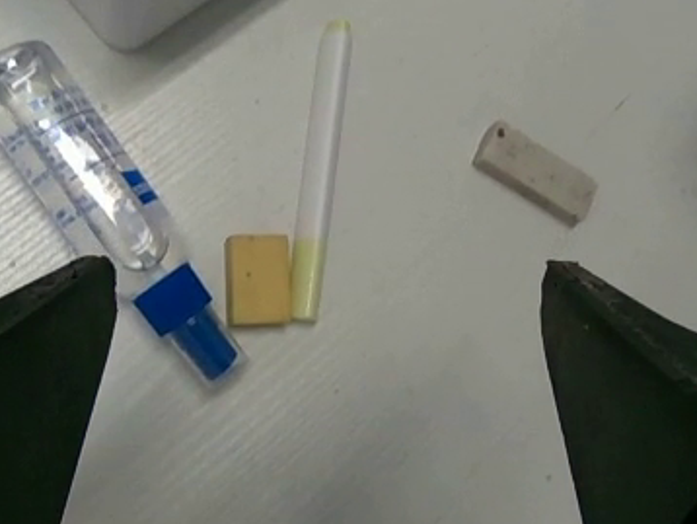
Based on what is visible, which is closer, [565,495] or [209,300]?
[209,300]

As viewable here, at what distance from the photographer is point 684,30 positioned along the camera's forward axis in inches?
14.96

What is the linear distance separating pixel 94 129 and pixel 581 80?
223 mm

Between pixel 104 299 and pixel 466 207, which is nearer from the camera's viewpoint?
pixel 104 299

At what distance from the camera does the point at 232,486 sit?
0.911 ft

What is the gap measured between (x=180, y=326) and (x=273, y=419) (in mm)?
54

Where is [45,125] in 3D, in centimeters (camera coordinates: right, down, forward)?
(-9.9, -4.4, 24.6)

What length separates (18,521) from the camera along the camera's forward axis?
11.3 centimetres

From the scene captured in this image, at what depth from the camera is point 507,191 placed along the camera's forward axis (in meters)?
0.33

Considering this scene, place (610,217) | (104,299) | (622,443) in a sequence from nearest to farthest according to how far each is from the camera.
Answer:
(622,443) < (104,299) < (610,217)

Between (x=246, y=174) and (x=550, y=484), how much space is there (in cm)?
17.5

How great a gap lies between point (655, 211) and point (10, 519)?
318mm

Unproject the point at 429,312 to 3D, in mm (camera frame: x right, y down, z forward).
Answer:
(33, 20, 312)

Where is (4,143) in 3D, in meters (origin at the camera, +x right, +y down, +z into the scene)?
(-0.113, -0.039, 0.249)

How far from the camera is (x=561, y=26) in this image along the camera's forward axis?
0.35 meters

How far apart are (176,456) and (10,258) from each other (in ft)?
0.29

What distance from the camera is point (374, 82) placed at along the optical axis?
318mm

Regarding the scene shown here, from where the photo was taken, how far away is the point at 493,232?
32.6 centimetres

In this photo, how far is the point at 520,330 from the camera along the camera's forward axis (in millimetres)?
324

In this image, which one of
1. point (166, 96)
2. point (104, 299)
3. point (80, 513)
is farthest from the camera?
point (166, 96)

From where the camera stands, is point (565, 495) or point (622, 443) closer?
point (622, 443)

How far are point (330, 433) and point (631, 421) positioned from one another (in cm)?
19.9

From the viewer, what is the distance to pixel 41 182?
0.816ft
